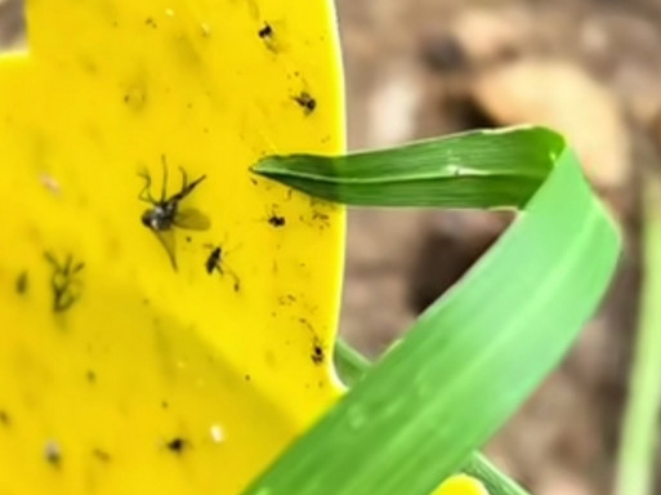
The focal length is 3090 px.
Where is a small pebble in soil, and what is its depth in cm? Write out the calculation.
Position in the image: (559, 111)
Edges: (488, 68), (630, 157)
Span in the image = sqrt((630 - 488)^2 + (157 - 68)^2) = 168 px
Physical span ≈ 1.6 cm
Depth = focal length * physical span / span in the image = 3090 * 1.6 / 168 = 29.4 cm
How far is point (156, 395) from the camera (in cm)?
19.7
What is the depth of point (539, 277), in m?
0.173
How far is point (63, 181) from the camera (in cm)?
19.8
